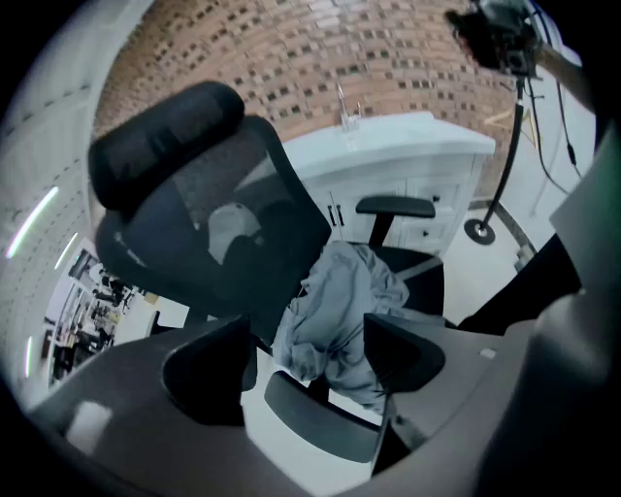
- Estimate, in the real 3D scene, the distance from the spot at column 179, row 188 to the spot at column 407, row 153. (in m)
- Looks like 0.617 m.
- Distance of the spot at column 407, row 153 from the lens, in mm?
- The depth is 372 mm.
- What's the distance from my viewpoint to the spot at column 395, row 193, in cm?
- That's 49.2 cm.
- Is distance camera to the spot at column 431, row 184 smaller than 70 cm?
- Yes
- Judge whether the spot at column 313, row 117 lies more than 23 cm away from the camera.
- Yes
